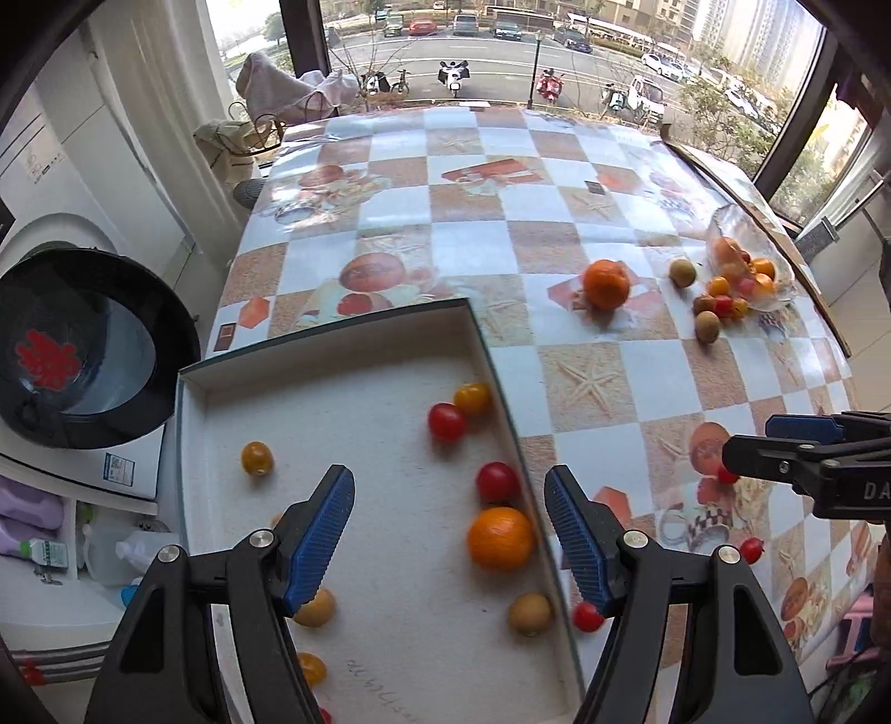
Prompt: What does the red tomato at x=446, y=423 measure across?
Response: around 19 mm

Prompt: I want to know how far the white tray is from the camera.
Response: around 214 mm

